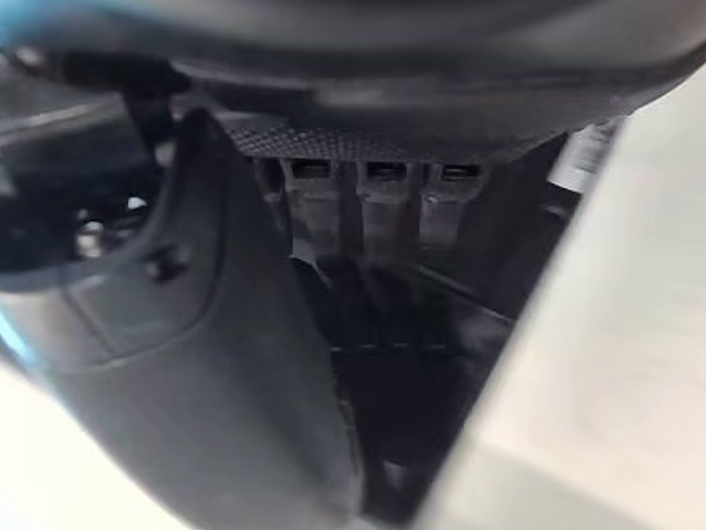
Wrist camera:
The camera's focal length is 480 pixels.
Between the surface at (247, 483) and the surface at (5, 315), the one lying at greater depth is the surface at (247, 483).
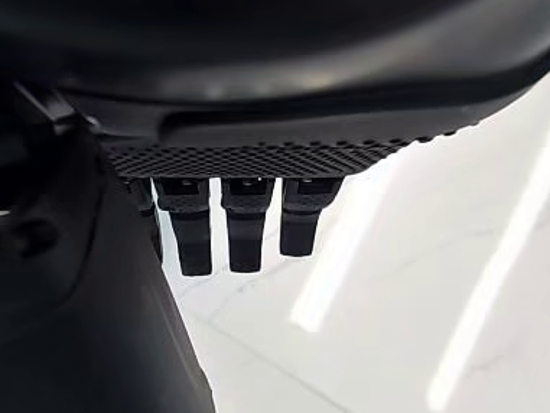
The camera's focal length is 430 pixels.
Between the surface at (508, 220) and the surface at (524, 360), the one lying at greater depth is the surface at (508, 220).
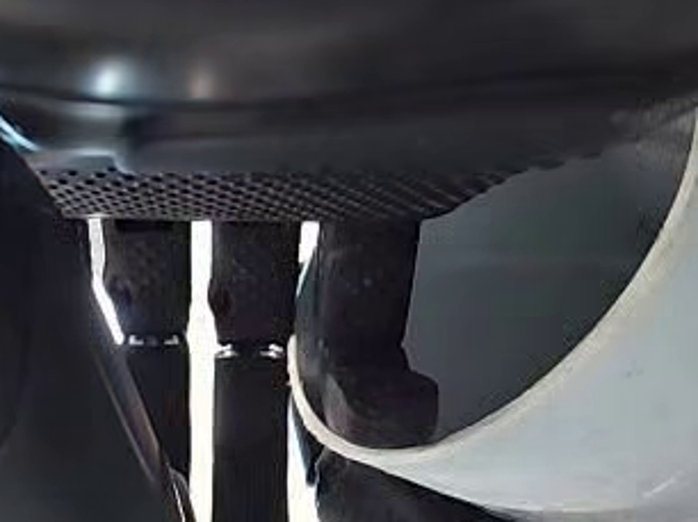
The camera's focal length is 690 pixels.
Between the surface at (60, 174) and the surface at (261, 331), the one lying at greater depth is the surface at (261, 331).
